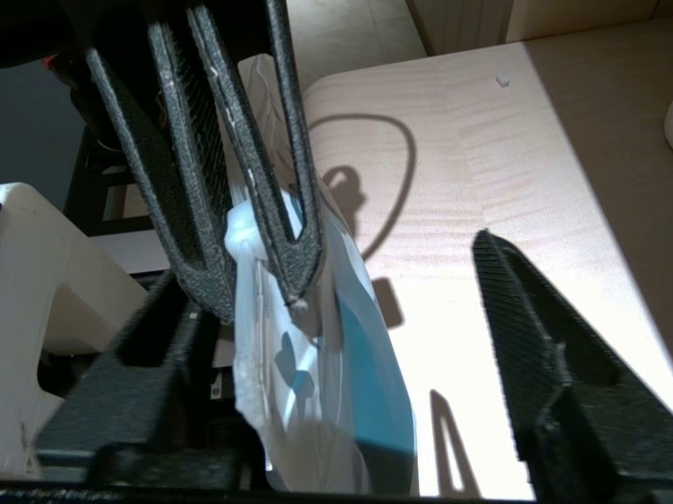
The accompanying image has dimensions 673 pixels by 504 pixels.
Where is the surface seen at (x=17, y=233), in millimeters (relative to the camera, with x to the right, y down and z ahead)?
(-161, -9, 221)

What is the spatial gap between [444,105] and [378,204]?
11.3 centimetres

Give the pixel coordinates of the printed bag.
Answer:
(315,363)

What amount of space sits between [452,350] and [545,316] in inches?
7.98

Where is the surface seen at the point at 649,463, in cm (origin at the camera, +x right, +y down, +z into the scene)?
(4.2, 2.9, 6.3)

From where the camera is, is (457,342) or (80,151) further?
(80,151)

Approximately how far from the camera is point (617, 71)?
0.38 meters

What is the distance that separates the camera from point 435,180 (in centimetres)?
34.8

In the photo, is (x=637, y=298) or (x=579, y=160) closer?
(x=637, y=298)

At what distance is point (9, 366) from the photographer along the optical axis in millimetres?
205

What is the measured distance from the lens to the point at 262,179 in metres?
0.08

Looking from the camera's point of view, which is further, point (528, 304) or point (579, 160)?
point (579, 160)

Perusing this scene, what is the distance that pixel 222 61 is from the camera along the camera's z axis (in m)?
0.07

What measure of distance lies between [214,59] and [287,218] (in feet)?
0.10

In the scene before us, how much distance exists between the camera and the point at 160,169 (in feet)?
0.26

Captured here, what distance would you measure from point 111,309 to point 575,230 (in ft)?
1.05

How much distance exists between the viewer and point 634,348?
269 mm

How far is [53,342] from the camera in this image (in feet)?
1.04
